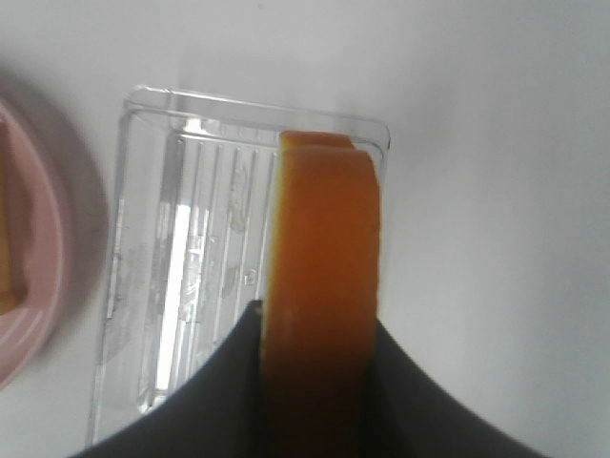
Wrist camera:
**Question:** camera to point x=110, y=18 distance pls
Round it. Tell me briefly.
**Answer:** The estimated depth of point x=110, y=18 from the camera is 27 cm.

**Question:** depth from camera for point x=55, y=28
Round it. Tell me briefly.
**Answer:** The depth of point x=55, y=28 is 27 cm.

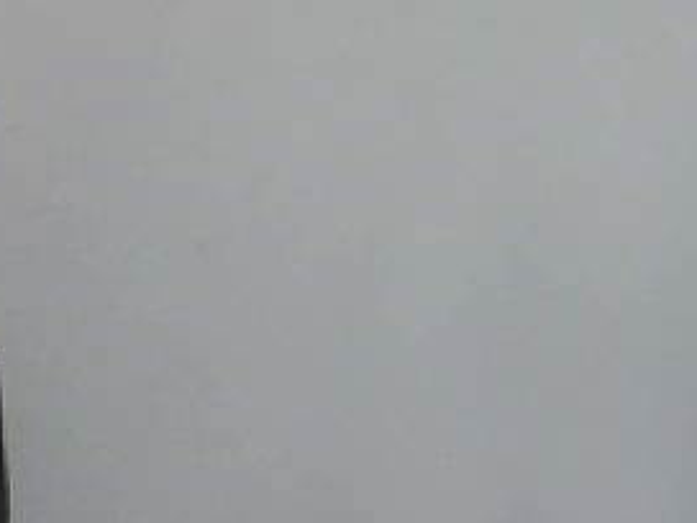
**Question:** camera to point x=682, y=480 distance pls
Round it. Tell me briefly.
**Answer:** The estimated depth of point x=682, y=480 from the camera is 33 cm.

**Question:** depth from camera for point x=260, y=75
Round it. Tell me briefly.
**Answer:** The depth of point x=260, y=75 is 40 cm.

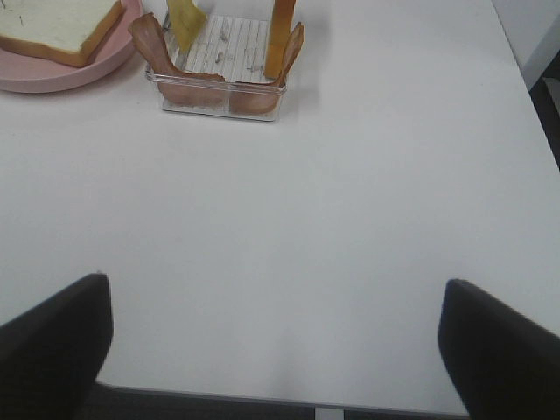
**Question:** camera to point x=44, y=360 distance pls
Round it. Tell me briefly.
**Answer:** The estimated depth of point x=44, y=360 from the camera is 9 cm.

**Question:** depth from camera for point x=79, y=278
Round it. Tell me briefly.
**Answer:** The depth of point x=79, y=278 is 33 cm.

